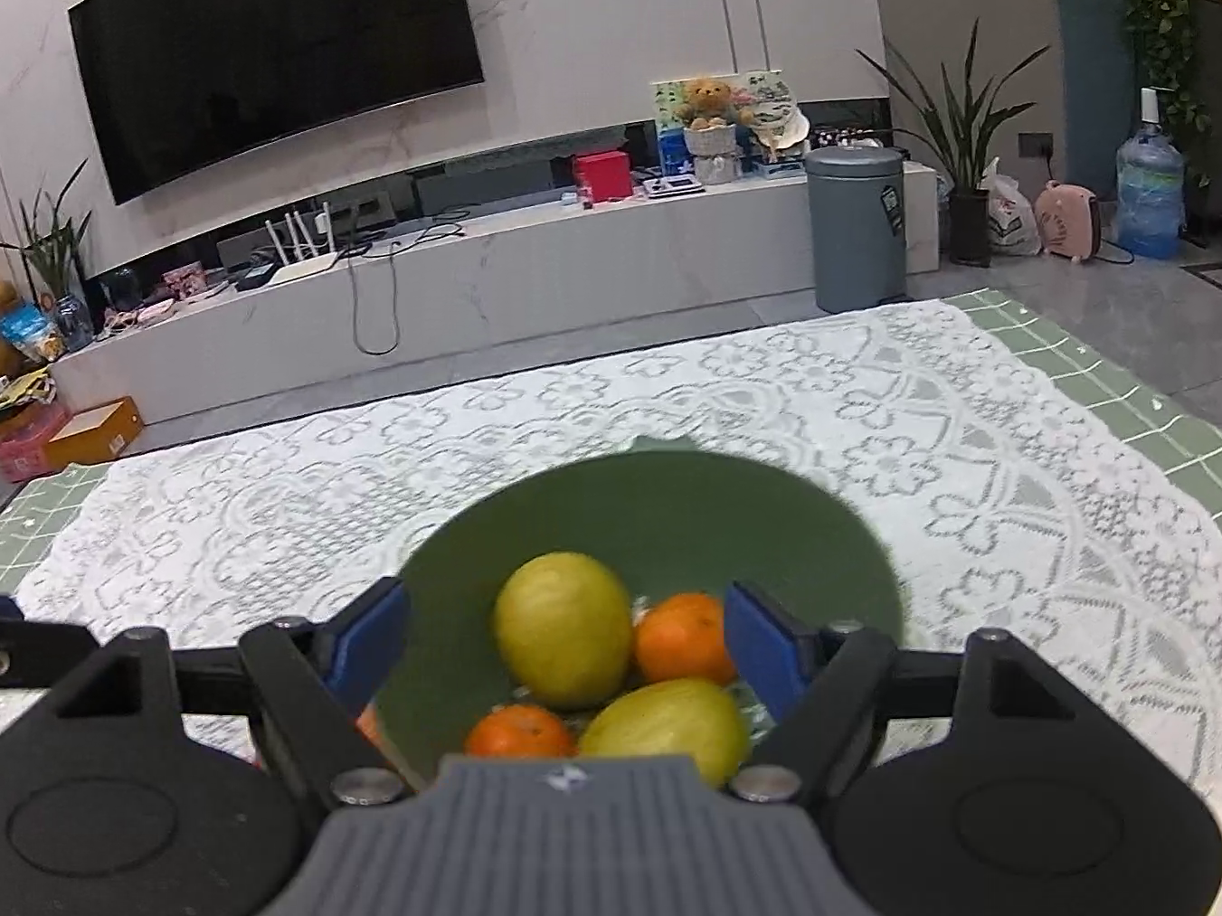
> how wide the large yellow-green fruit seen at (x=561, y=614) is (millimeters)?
58 mm
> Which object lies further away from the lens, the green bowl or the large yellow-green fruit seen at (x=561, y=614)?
The green bowl
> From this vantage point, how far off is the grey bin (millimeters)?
1396 mm
